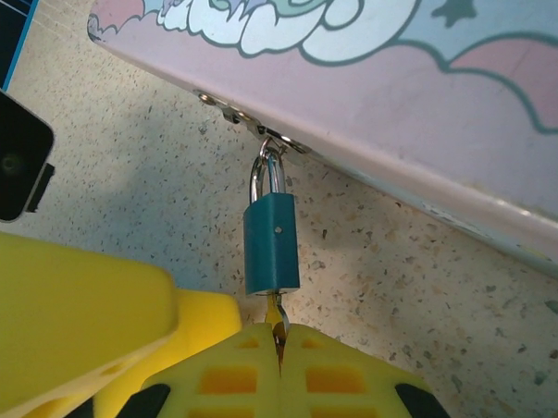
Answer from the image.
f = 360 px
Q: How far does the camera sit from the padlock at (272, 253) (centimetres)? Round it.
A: Approximately 9 cm.
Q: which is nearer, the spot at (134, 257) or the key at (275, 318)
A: The key at (275, 318).
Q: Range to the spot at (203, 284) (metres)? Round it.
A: Approximately 0.17 m.
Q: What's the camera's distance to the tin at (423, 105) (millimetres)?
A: Approximately 45 mm.
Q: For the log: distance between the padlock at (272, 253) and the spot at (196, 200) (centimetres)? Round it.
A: Approximately 11 cm.
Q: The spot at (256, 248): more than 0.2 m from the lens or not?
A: No.
